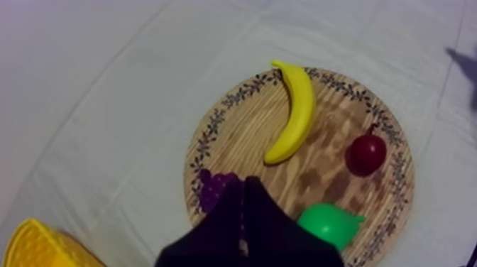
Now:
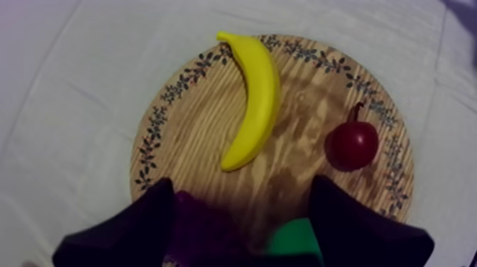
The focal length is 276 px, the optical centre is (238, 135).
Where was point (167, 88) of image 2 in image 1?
[228, 96]
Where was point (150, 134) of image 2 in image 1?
[209, 129]
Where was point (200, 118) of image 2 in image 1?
[251, 123]
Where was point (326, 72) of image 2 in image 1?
[351, 100]
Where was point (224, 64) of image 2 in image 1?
[275, 84]
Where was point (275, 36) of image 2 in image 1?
[315, 69]
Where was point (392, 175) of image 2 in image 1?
[396, 182]
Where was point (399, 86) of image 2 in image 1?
[406, 117]
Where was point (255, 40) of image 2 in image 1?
[301, 70]
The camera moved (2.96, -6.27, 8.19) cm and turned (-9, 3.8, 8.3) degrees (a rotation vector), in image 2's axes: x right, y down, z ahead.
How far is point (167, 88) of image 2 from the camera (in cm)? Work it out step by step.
Match in image 1: (228, 96)
Lens distortion: small
Without the rotation = (228, 96) rotated by (9, -3.8, -8.3) degrees = (200, 54)
Shift in y = 54 − 88 = -34 px
Pixels from centre = 54 − 135 = -81 px
Depth = (focal length × move down − pixels from centre × move ahead) ÷ shift = (276 × (-6.27) − (-81) × 8.19) ÷ (-34) = (-1730.52 − (-663.39)) ÷ (-34) = -1067.13 ÷ (-34) = 31.4 cm
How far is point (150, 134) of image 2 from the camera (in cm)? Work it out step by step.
Match in image 1: (209, 129)
Lens distortion: small
Without the rotation = (209, 129) rotated by (9, -3.8, -8.3) degrees = (186, 91)
Shift in y = 91 − 134 = -43 px
Pixels from centre = 91 − 135 = -44 px
Depth = (focal length × move down − pixels from centre × move ahead) ÷ shift = (276 × (-6.27) − (-44) × 8.19) ÷ (-43) = (-1730.52 − (-360.36)) ÷ (-43) = -1370.16 ÷ (-43) = 31.9 cm
